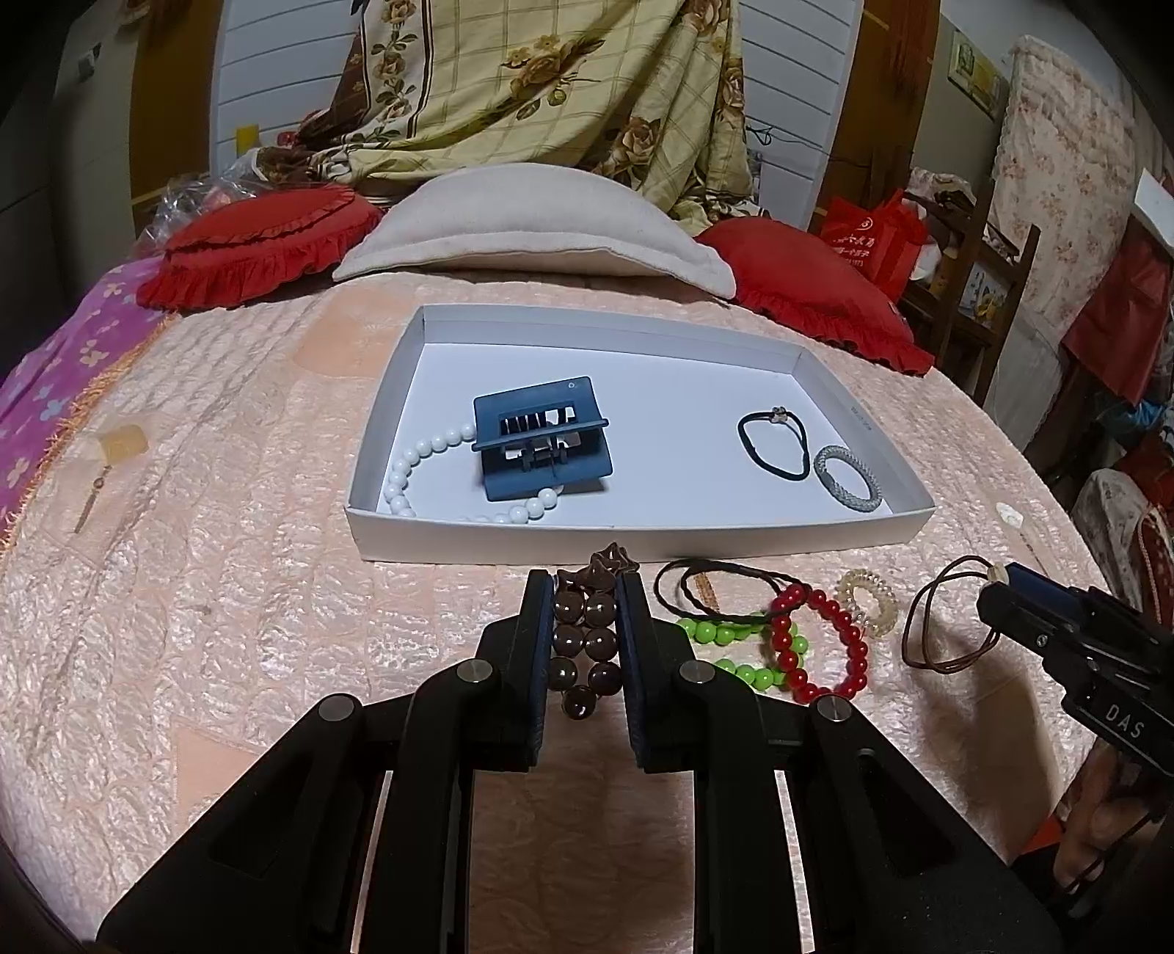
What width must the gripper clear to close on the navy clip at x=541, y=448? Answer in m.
0.066 m

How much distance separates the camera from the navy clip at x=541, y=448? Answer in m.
0.218 m

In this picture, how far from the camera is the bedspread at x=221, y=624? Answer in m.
0.143 m

